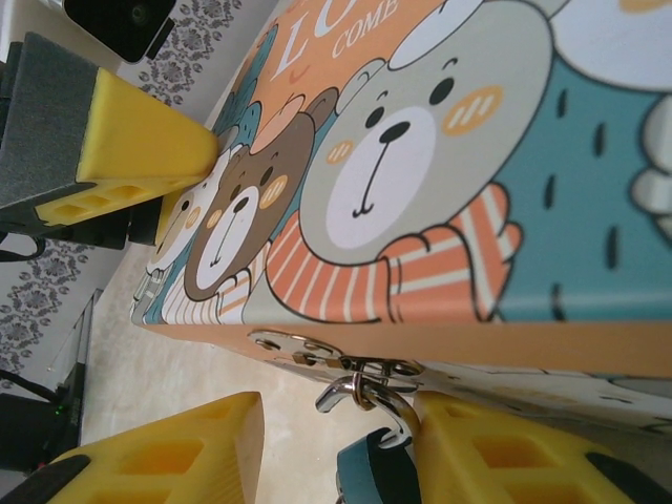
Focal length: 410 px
the tiny padlock at x=380, y=474 up/down offset (gripper frame) (cm) ... 1.2 down
the metal hasp at x=316, y=352 alignment move from the gripper axis (cm) ... 0.4 left / 2.4 up
the metal hasp at x=316, y=352 z-depth (cm) ... 7.5
